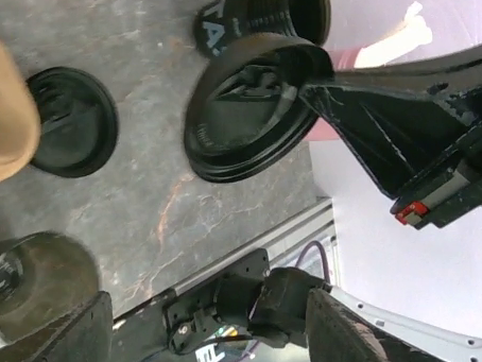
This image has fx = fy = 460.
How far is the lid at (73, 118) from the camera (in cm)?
38.9
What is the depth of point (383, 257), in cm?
78.1
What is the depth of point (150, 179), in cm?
50.9
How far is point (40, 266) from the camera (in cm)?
35.6
